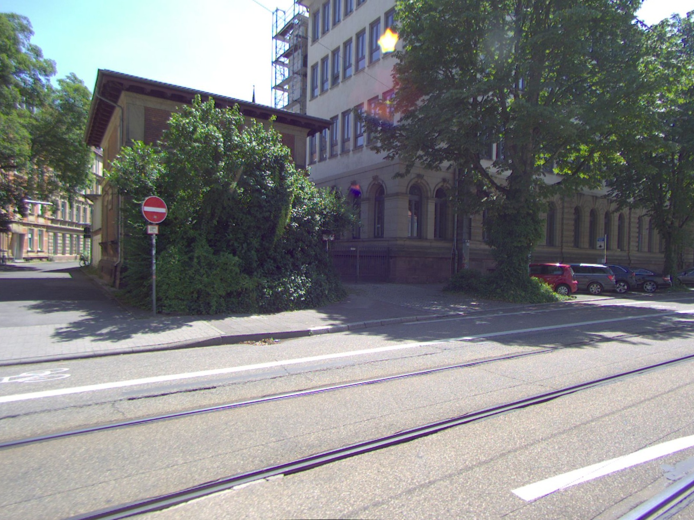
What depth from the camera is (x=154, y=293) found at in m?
10.6

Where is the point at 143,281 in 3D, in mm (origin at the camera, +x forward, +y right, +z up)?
(11495, -5567, -576)

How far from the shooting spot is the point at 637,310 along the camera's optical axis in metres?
12.8

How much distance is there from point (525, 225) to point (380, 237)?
8530 mm

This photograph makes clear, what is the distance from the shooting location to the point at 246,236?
11923mm

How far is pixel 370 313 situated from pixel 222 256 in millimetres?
4092

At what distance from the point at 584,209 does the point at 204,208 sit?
30.4 meters

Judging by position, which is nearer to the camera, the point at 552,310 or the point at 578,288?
the point at 552,310

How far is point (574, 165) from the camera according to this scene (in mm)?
18362

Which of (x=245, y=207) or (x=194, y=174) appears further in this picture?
(x=245, y=207)

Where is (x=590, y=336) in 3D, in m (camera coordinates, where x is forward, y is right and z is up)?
(8.18, 4.57, -1.38)

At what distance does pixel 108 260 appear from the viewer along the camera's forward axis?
57.8ft

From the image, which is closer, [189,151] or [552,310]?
[189,151]

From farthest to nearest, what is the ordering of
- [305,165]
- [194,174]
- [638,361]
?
1. [305,165]
2. [194,174]
3. [638,361]

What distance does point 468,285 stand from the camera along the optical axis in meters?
18.4

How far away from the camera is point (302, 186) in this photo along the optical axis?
545 inches

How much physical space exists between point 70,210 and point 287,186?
167 feet

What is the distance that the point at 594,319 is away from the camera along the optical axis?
415 inches

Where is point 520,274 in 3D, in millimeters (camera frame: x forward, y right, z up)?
(18032, 7210, -598)

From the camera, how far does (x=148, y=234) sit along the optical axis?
1166 cm

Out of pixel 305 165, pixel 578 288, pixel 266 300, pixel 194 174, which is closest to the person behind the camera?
pixel 194 174

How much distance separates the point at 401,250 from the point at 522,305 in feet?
31.7

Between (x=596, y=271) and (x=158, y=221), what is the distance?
20.5 meters
